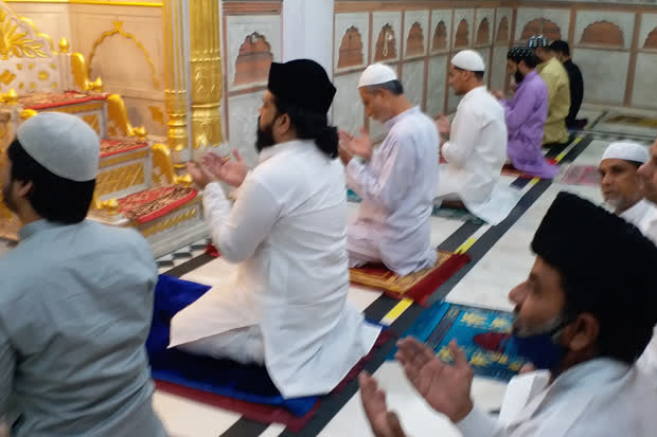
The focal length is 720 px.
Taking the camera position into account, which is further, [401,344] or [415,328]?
[415,328]

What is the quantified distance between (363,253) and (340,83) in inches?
118

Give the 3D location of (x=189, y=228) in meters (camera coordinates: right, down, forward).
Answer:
(-0.87, 0.06, 4.50)

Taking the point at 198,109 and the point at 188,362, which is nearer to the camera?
the point at 188,362

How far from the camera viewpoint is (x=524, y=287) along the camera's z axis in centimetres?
128

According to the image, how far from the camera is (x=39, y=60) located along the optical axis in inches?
182

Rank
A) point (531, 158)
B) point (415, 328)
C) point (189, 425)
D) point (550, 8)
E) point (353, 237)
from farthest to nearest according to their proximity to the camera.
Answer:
point (550, 8), point (531, 158), point (353, 237), point (415, 328), point (189, 425)

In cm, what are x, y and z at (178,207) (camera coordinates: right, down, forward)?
(-91, -6, 437)

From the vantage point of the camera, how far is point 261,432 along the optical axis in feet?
8.32

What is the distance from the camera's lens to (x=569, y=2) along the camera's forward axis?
10.3 meters

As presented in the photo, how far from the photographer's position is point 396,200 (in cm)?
387

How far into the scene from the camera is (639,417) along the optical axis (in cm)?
112

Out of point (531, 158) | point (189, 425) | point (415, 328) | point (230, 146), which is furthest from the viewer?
point (531, 158)

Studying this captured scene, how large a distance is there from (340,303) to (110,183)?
2.04 metres

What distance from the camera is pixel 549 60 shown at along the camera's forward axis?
7.74 metres

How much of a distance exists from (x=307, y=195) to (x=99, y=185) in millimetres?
2048

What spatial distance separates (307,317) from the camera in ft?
9.11

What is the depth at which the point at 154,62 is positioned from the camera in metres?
4.51

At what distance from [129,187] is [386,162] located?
1.68 m

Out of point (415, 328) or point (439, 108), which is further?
point (439, 108)

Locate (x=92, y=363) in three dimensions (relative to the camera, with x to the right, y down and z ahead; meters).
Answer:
(-0.50, 0.31, 1.52)

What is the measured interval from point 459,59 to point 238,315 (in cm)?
291

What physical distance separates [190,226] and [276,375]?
2.02 m
